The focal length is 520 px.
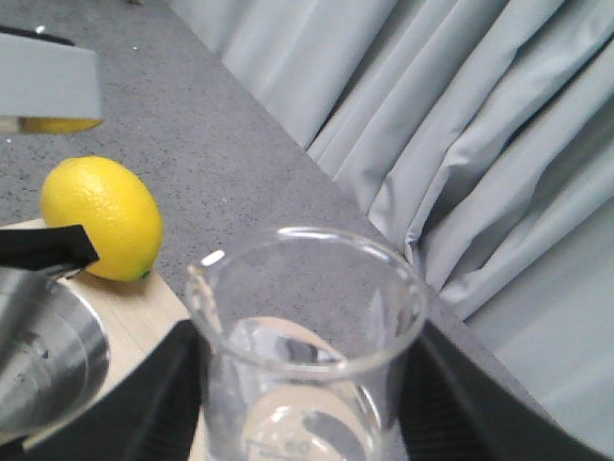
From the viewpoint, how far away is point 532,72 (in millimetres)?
494

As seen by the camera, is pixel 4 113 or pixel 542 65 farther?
pixel 542 65

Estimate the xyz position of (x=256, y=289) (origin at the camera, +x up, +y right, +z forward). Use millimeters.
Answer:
(-14, -12, 128)

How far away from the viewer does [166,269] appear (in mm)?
408

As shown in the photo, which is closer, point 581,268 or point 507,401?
point 507,401

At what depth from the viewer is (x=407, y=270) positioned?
12.0 centimetres

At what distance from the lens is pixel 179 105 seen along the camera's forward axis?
0.593 m

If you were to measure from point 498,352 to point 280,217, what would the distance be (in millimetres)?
299

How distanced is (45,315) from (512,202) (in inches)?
18.89

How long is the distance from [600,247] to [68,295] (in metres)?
0.529

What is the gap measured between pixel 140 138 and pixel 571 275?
463 millimetres

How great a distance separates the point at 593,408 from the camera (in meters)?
0.547

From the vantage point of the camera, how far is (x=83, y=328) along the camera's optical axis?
0.467ft

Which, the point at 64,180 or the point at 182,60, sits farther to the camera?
the point at 182,60

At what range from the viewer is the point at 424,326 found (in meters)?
0.110

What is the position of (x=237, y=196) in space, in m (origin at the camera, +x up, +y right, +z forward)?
(0.034, -0.071, 0.531)

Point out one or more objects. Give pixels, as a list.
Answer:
- clear glass beaker (309, 365)

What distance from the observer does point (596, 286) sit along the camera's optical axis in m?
0.541
